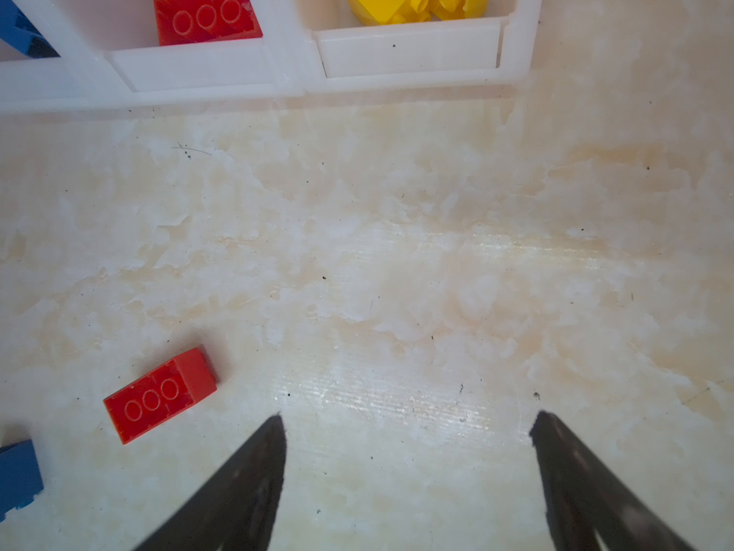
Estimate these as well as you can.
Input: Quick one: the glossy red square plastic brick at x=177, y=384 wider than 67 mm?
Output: no
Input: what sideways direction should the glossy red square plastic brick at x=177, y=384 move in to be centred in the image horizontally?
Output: right
